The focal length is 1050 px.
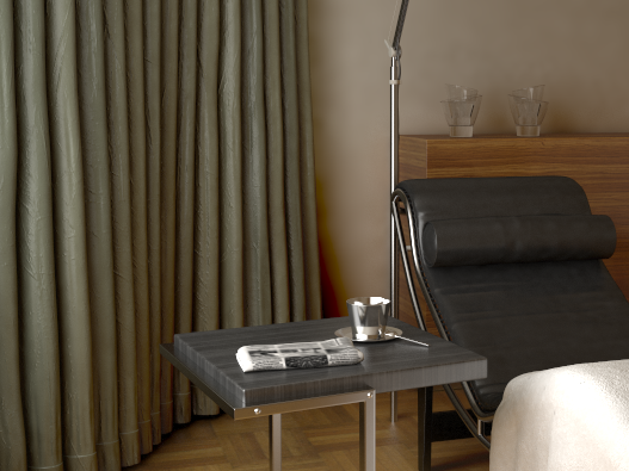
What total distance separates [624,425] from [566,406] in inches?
6.9

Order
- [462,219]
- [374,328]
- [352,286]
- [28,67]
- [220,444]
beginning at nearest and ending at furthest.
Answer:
[374,328], [28,67], [462,219], [220,444], [352,286]

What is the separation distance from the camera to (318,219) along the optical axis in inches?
158

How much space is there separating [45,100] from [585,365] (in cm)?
146

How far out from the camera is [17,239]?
2.71 meters

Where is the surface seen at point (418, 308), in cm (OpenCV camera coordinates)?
(30, 21, 302)

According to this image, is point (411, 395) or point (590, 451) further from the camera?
point (411, 395)

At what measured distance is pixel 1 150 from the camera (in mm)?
2598

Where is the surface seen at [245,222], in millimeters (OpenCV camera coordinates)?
(-225, -45, 3528)

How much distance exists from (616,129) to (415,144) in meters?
1.04

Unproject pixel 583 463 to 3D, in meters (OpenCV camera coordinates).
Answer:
(0.50, 0.43, 1.95)

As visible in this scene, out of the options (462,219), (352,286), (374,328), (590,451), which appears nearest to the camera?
(590,451)

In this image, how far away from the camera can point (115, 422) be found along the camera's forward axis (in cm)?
295

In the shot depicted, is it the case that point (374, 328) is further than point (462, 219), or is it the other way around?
point (462, 219)

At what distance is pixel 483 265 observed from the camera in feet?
9.79

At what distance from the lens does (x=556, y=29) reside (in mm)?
4139

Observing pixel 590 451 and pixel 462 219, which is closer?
pixel 590 451

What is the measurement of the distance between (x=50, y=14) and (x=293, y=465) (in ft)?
4.56

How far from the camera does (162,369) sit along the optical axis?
10.8 ft

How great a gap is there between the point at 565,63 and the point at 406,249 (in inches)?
58.0

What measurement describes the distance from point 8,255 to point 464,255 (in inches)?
46.1

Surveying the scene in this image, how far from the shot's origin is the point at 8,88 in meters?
2.58

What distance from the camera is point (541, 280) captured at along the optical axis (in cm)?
296
